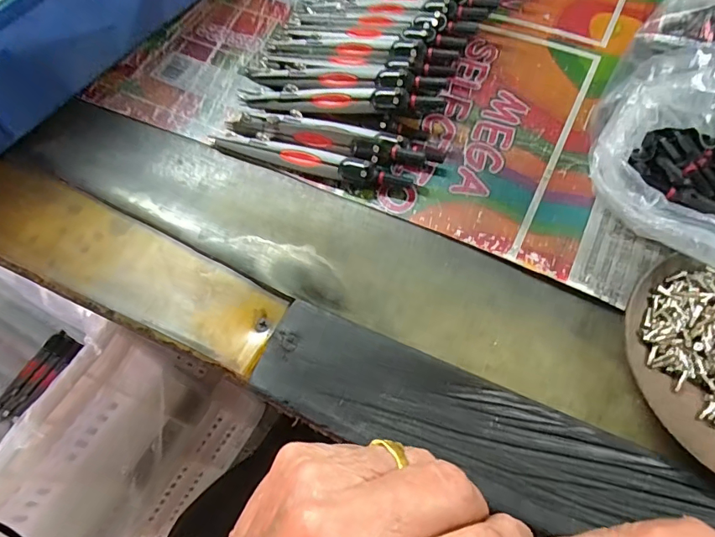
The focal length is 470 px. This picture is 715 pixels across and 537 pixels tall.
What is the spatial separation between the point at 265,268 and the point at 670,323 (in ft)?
0.65

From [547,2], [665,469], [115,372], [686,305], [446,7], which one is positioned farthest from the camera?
[115,372]

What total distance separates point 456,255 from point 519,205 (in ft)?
0.16

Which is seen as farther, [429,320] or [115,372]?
[115,372]

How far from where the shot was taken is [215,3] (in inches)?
14.56

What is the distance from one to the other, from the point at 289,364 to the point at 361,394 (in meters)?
0.04

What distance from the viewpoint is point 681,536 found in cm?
14.2

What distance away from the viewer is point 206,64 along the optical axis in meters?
0.34

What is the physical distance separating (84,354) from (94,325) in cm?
2.9

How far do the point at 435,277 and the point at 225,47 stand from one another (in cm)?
23.7

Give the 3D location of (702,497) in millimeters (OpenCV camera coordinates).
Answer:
(136, 90, 184)

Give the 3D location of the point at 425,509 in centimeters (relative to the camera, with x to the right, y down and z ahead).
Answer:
(2.0, 7.0, 13.5)

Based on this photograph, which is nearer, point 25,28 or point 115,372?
point 25,28

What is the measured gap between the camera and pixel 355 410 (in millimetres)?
208

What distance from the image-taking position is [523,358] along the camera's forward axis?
22.5cm

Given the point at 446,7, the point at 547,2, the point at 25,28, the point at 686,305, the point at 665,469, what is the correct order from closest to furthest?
1. the point at 665,469
2. the point at 686,305
3. the point at 25,28
4. the point at 446,7
5. the point at 547,2

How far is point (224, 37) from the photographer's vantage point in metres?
0.35

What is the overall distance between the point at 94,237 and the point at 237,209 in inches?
3.23

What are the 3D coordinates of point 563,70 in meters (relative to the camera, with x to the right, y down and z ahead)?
(0.138, -0.132, 0.313)

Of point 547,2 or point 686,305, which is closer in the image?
point 686,305

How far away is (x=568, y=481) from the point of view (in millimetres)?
192

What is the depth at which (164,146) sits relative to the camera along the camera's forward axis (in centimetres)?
29.8

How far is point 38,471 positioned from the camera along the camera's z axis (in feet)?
1.22
